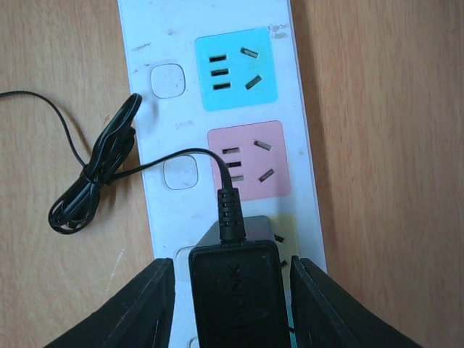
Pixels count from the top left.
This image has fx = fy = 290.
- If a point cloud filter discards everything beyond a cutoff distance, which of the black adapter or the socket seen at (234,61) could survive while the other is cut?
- the black adapter
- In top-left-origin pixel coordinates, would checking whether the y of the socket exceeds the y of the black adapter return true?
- no
